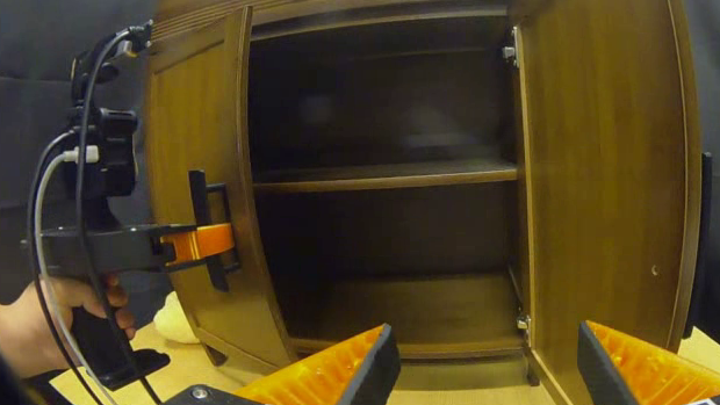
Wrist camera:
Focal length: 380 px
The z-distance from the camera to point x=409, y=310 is sixty centimetres.
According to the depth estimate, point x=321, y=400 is ten centimetres from the camera.
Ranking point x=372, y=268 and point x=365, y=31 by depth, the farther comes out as point x=372, y=268.
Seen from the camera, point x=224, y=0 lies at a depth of forty-three centimetres.
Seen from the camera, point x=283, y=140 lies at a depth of seventy-two centimetres.
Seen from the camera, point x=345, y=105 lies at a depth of sixty-eight centimetres.
